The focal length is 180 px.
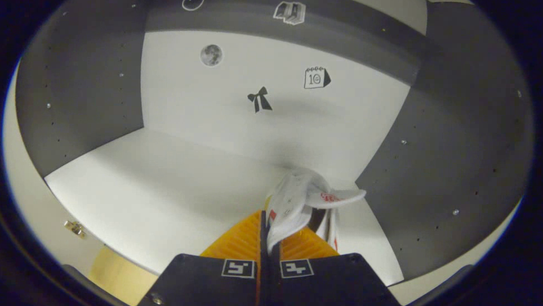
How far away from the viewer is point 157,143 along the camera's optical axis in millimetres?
293

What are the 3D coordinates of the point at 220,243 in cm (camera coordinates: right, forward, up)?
(-3.0, 9.3, -6.3)

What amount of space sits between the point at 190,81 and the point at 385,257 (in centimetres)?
42.3

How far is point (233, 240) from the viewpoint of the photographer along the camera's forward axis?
0.322ft

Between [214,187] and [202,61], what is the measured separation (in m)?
0.220

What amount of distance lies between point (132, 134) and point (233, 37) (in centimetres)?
29.0

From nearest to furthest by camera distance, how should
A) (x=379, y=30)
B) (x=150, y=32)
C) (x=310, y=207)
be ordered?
1. (x=310, y=207)
2. (x=379, y=30)
3. (x=150, y=32)

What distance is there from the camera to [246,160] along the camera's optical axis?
33.0cm

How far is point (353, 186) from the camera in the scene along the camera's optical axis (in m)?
0.336

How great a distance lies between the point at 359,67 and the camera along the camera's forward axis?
0.211 meters

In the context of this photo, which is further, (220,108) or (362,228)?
(220,108)

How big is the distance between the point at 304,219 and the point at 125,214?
18.7 centimetres

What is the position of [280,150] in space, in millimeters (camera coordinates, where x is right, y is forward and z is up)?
(16, 320, 5)

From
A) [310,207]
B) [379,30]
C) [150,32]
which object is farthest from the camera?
[150,32]

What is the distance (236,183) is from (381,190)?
0.769 feet

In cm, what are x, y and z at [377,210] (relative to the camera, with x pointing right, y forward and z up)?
(17.2, 23.8, -10.8)

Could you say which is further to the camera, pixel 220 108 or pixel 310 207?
pixel 220 108

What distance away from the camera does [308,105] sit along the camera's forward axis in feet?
0.857

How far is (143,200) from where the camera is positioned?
6.63 inches

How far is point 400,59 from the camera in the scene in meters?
0.185

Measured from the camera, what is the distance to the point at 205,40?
208mm

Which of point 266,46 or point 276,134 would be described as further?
point 276,134

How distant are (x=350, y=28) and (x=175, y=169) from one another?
35.5cm
